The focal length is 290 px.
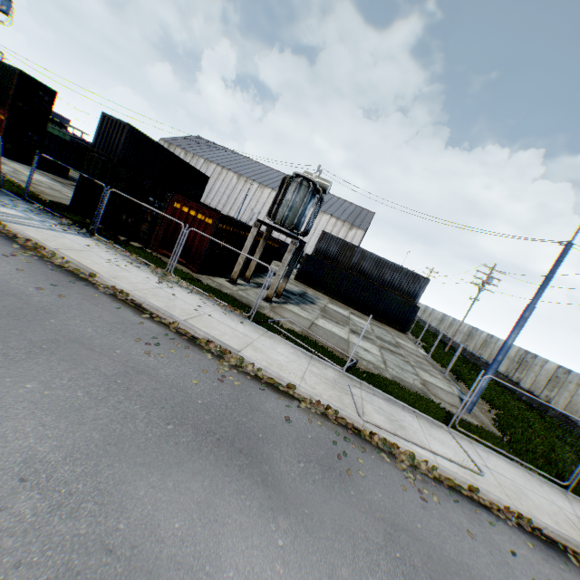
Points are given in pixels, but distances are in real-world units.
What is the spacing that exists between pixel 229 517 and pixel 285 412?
2899mm

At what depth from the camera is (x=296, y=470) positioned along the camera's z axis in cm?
497

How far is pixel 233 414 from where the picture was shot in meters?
5.62

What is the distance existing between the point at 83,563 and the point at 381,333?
21613mm

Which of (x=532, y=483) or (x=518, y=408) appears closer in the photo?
(x=532, y=483)

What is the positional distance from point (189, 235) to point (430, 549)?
13.3 meters

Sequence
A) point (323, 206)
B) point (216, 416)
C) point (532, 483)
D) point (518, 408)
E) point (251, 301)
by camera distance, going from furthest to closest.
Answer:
1. point (323, 206)
2. point (518, 408)
3. point (251, 301)
4. point (532, 483)
5. point (216, 416)

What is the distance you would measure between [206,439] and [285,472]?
144cm

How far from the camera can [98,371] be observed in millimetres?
5090

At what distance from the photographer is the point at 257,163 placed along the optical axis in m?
68.6

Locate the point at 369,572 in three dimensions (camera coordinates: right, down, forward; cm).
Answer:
(105, 373, 383)

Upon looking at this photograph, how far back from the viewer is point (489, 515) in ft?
20.7

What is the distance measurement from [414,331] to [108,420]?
35.8 m

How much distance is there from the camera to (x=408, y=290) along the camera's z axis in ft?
98.8

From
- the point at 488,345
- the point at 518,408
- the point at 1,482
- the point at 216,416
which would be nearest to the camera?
the point at 1,482

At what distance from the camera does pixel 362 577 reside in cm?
372

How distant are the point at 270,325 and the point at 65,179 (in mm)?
24091

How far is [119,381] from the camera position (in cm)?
509

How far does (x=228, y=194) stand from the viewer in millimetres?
58719

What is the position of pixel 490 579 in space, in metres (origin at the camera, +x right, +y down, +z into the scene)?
(3.20, 4.62, 4.63)

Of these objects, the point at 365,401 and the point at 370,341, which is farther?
the point at 370,341

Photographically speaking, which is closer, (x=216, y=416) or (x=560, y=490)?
(x=216, y=416)

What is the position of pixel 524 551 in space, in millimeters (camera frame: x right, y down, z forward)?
(4576, 5107, 5664)
